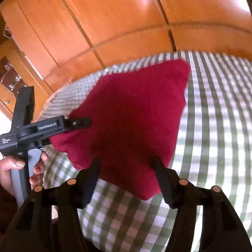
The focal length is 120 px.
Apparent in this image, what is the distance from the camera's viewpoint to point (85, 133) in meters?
0.182

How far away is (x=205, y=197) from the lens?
0.059 m

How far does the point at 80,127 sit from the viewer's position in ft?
0.568

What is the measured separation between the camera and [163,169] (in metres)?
0.094

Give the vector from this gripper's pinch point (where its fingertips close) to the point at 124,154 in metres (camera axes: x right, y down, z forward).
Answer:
(-0.002, -0.003, 0.029)

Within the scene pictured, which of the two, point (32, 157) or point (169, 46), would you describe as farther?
point (169, 46)

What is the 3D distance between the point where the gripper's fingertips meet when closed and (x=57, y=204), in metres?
0.088

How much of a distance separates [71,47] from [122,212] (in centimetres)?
77.9

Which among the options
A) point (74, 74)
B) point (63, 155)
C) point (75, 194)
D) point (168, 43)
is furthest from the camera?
point (74, 74)

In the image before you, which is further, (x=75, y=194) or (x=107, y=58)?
(x=107, y=58)

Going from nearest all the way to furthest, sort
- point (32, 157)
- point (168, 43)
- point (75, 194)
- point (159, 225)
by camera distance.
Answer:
point (75, 194) < point (159, 225) < point (32, 157) < point (168, 43)

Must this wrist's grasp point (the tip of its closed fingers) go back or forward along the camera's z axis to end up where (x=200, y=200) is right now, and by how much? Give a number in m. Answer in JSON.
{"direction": "back", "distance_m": 0.068}

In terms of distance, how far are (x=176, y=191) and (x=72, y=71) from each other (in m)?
0.871

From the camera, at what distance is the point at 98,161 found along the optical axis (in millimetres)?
113

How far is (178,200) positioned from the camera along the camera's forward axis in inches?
2.34

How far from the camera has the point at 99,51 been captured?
52.6 centimetres

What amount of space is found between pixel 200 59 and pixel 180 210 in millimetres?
441

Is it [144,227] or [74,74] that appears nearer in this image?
[144,227]

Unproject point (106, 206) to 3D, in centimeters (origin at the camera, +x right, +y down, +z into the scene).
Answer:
(-3.4, 13.7, 17.0)

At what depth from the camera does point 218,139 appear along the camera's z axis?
0.161 meters

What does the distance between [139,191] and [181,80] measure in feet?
0.671

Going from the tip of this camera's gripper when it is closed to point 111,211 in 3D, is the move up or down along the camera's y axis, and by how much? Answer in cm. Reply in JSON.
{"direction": "down", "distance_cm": 10.1}

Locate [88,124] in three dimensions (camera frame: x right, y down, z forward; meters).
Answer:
(-0.059, -0.003, 0.181)

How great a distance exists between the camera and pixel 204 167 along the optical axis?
0.487 feet

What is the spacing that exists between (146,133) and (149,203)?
0.107 m

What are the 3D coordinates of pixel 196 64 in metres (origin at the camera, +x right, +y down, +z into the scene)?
(0.226, -0.201, 0.298)

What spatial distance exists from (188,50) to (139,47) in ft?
0.688
